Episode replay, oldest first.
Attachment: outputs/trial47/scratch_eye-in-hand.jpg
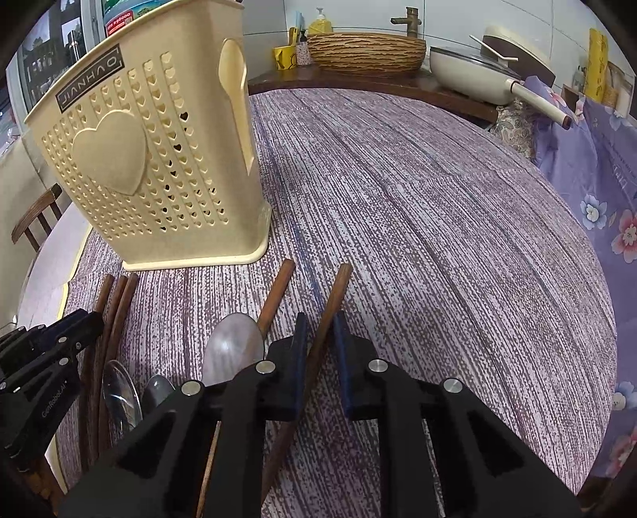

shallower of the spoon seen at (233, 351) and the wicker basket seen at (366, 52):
The spoon
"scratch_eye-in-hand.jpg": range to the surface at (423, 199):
19.2 centimetres
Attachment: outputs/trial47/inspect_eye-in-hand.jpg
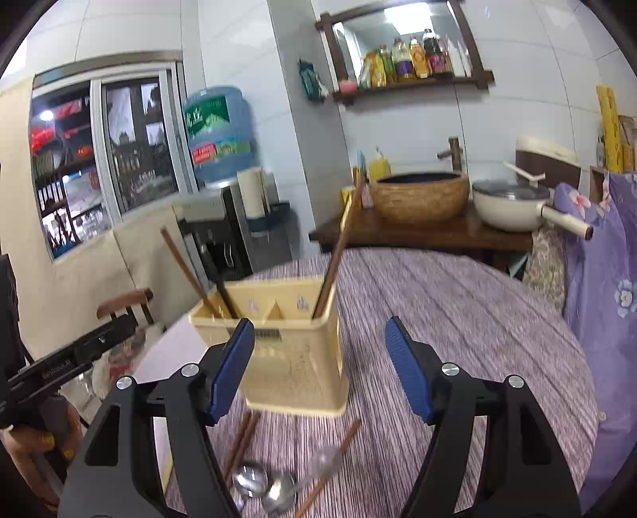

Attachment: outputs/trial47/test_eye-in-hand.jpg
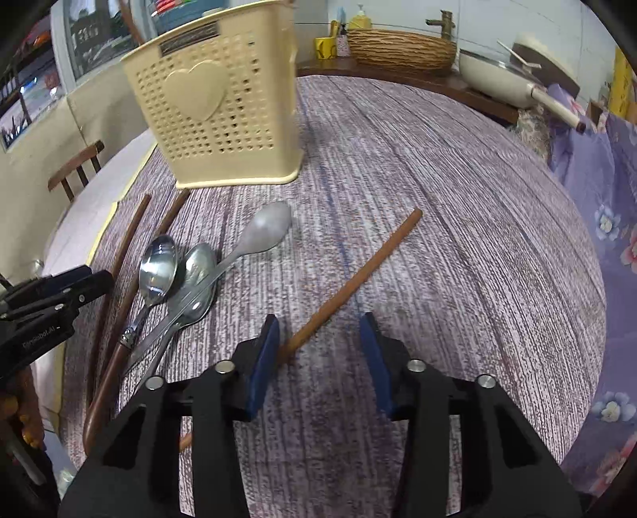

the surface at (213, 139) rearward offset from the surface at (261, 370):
9.2 centimetres
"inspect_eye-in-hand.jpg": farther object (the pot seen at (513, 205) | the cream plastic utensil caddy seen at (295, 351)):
The pot
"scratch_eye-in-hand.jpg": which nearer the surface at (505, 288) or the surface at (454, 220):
The surface at (505, 288)
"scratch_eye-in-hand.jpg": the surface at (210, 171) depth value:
10.4 centimetres
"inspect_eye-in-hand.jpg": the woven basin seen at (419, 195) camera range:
68.6 centimetres
